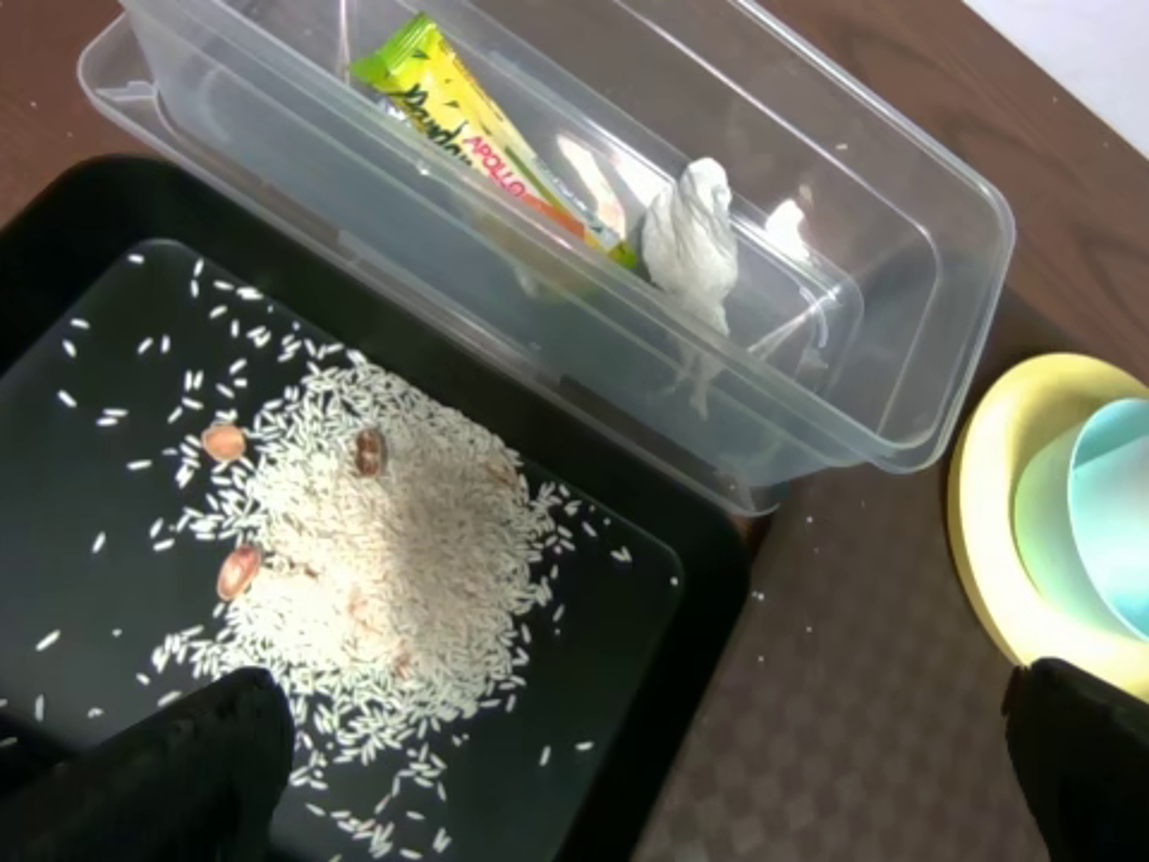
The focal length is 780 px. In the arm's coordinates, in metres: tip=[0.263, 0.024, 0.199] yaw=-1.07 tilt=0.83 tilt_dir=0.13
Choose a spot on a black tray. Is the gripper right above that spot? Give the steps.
Black tray: pixel (1, 489)
Going straight down, the gripper lands at: (429, 683)
Offset right in the image ≈ -0.141 m
Offset up in the image ≈ 0.059 m
Image right, in the arm's axes = (cos(yaw), sin(yaw)) = (cos(-1.07), sin(-1.07)) = (0.480, -0.877)
Image up, in the arm's axes = (-sin(yaw), cos(yaw)) = (0.877, 0.480)
Move = offset right * image right + offset up * image up = -0.141 * (0.480, -0.877) + 0.059 * (0.877, 0.480) = (-0.016, 0.152) m
Goal = tip + move = (0.263, 0.024) + (-0.016, 0.152) = (0.247, 0.176) m
Length of the move = sqrt((-0.016)^2 + 0.152^2) = 0.153 m
Lined up (within 0.02 m)? 0.153 >= 0.02, so no
